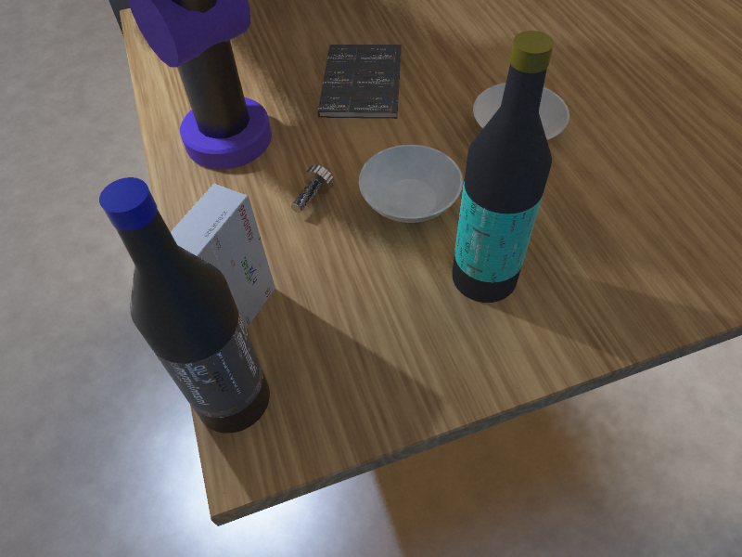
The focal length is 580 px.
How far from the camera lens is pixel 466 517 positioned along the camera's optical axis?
1.132 m

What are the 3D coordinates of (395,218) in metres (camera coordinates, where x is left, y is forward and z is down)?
(-0.029, 0.700, -0.072)

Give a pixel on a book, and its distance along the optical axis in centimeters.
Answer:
(361,82), 89.2 centimeters

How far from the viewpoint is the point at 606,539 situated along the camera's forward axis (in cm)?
110.0

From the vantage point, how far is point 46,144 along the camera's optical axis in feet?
5.964

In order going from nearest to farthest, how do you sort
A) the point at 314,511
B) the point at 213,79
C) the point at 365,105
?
the point at 213,79
the point at 365,105
the point at 314,511

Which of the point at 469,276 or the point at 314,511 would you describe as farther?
the point at 314,511

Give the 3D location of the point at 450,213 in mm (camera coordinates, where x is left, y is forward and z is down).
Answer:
(-101, 744, -82)

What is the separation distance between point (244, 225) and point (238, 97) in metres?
0.271

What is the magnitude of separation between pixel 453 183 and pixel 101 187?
131.3cm

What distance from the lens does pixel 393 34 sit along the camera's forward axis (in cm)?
98.3

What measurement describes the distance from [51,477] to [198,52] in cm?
97.1

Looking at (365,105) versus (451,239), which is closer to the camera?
(451,239)

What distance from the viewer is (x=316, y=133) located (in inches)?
33.22

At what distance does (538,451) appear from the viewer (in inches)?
47.34

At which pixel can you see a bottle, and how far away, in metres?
(187,315), 0.426 metres

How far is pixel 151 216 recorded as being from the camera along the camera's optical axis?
37.0 centimetres

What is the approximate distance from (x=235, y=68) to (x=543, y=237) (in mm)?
441

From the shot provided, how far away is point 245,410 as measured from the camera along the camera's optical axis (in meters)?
0.559
